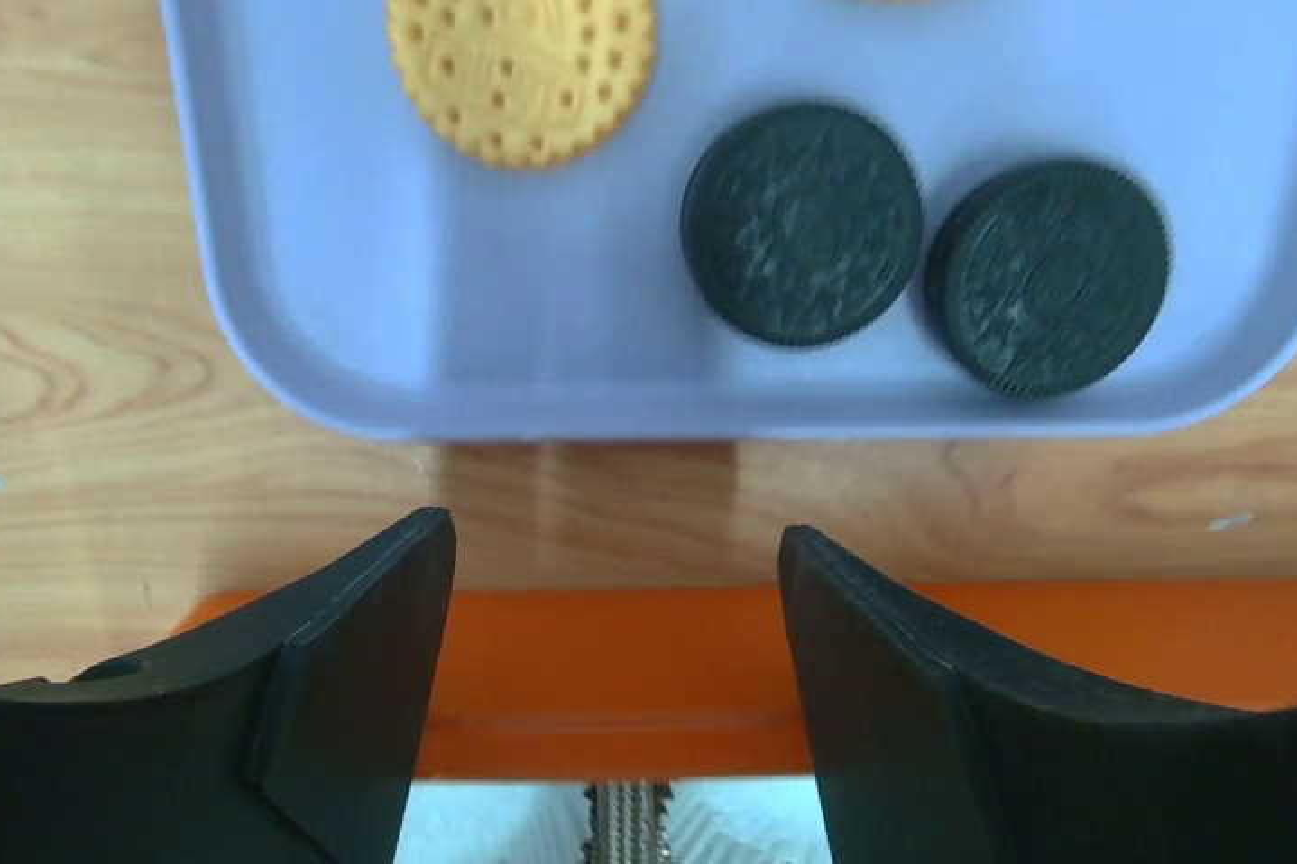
1. Suppose the golden cookie at (527, 69) stays put and the dark cookie at (803, 206) gets nudged away from it. Seen from the camera, does the dark cookie at (803, 206) slide right or left?
right
2. Turning the photo upside down by spinning it 180 degrees, on which side would the tray at (442, 314) appear, right or left?
right
